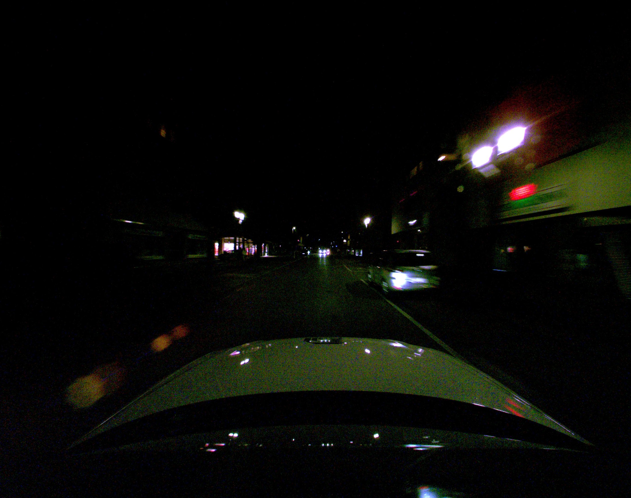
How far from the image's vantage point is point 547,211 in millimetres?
7739

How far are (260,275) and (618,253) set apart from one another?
1413cm

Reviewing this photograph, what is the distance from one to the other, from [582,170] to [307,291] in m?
9.02

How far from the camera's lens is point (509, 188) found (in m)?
9.35

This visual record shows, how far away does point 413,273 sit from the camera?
277 inches

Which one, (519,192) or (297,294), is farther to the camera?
(519,192)

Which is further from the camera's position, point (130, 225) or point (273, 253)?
point (273, 253)

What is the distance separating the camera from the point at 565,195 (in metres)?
7.09

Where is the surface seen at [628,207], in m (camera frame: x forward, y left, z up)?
(5.91, -7.71, 0.99)

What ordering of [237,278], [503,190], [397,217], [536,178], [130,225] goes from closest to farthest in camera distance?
[536,178], [503,190], [237,278], [130,225], [397,217]

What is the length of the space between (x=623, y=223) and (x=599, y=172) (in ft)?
4.67

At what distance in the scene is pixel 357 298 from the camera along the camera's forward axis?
7.36 metres

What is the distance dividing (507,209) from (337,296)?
7.57 metres

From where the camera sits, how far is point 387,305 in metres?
6.54

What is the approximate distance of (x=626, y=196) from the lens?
574 centimetres

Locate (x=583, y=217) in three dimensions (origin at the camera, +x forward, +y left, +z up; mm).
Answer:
(6800, -7585, 852)

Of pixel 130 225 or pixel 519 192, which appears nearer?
pixel 519 192

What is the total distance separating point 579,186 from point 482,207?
162 inches

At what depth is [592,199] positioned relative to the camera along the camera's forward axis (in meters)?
6.48

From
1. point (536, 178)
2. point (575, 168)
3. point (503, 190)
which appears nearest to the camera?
point (575, 168)

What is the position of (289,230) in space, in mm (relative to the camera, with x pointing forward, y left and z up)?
(67398, 8694, 4946)

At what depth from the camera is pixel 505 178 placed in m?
9.70

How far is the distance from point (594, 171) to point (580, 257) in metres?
2.37
